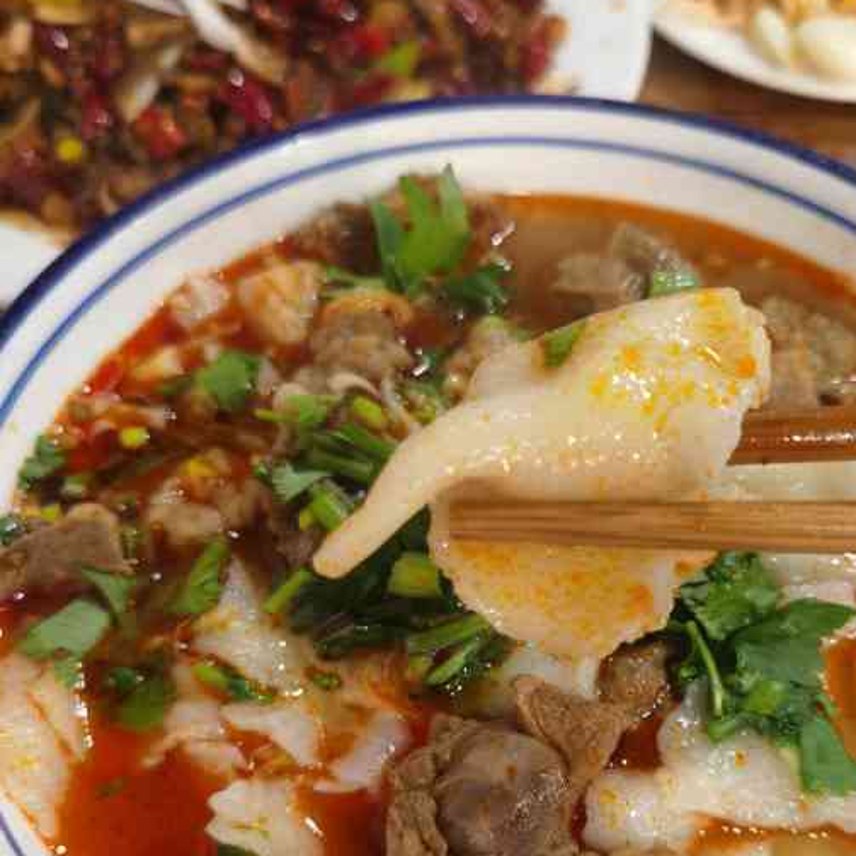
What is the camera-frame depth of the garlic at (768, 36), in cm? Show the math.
Edge pixels: (772, 7), (772, 62)
Real size across the view ~ 1.6 cm
Size in pixels = 62 - 7 = 55 px
Focal length ~ 1240 px
Distance from the camera = focal length * real size / size in pixels = 1240 * 1.6 / 55 = 36.1 cm
